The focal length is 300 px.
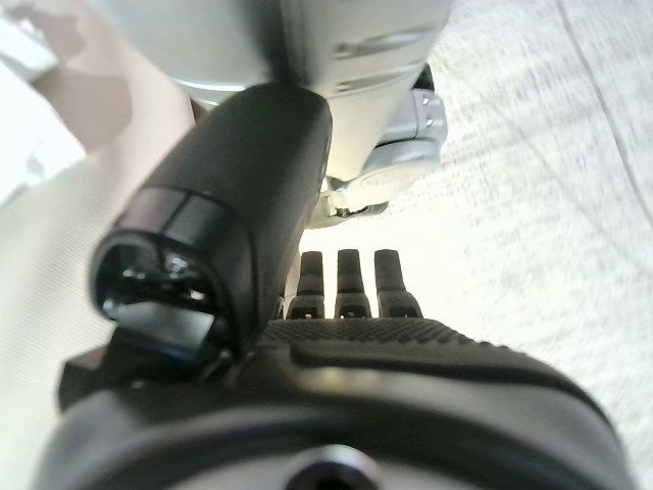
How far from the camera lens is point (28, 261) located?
27.4 cm

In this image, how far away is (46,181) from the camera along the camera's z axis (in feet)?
0.939

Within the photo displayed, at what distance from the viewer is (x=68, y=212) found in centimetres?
29.6

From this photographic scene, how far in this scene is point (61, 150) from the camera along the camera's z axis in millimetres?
290

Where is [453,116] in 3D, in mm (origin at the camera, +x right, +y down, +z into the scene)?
(245, -205, 500)

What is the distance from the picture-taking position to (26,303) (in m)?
0.272

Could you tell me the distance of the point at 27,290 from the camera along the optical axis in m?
0.273

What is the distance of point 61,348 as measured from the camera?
0.932ft

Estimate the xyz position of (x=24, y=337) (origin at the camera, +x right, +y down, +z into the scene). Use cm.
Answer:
(-24.5, 8.3, 27.0)

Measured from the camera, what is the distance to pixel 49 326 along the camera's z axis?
0.919 ft

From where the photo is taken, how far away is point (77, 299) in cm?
29.3

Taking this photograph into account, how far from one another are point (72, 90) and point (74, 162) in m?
0.082

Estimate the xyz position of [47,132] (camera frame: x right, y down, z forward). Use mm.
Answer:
(-232, -101, 280)
